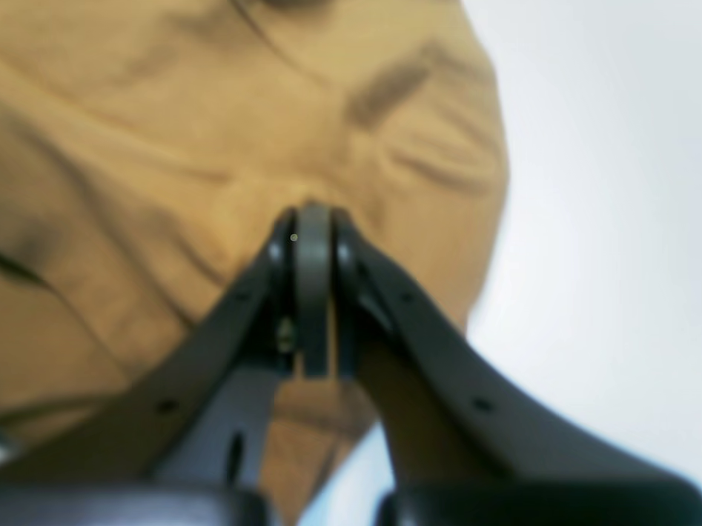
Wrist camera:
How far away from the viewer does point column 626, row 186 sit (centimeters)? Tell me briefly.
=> About 24.1 cm.
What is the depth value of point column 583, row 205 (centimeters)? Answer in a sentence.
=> I'd estimate 23.4 cm.
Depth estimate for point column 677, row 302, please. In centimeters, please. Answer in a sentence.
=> The camera is 22.9 cm from point column 677, row 302.
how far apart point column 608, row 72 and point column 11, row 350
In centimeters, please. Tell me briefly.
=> 34.6 cm or so.
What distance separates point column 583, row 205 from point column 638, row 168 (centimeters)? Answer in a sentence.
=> I'd say 4.5 cm.
